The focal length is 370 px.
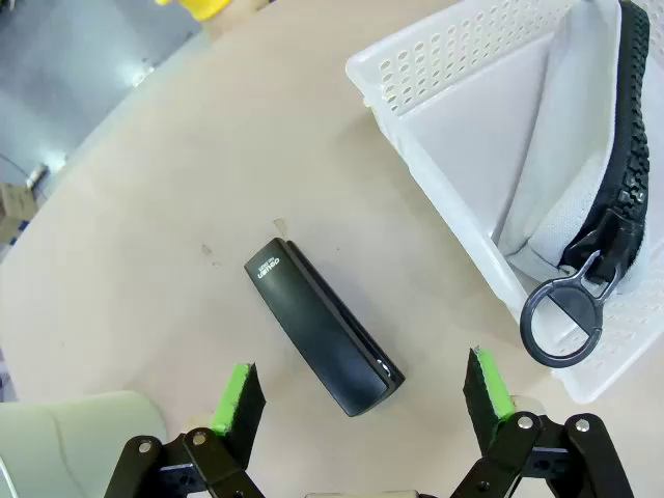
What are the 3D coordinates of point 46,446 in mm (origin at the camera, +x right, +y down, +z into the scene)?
(-157, 96, 140)

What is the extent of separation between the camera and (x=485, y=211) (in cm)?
23.7

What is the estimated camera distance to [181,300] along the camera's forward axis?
0.268 meters

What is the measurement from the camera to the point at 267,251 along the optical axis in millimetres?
223

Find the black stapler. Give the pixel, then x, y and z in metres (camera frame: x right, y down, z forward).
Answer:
[323, 328], at (-0.009, 0.033, 0.202)

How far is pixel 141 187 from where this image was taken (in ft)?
0.936

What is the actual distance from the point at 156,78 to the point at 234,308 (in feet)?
5.046

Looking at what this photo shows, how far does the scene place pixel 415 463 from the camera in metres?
0.229

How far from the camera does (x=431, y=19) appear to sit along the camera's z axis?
0.177m

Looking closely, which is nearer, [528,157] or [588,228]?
[588,228]

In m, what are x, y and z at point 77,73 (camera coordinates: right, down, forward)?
(-1.042, -0.773, 1.086)

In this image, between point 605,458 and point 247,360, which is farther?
point 247,360

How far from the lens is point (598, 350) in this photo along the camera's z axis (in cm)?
17.0

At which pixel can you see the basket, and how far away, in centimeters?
(436, 72), 22.4 centimeters

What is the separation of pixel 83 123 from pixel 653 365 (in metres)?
1.860

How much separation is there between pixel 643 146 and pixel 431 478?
0.829ft

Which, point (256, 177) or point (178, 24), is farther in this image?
point (178, 24)

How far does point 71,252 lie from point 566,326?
42.0 centimetres

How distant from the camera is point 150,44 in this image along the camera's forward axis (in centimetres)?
128.9
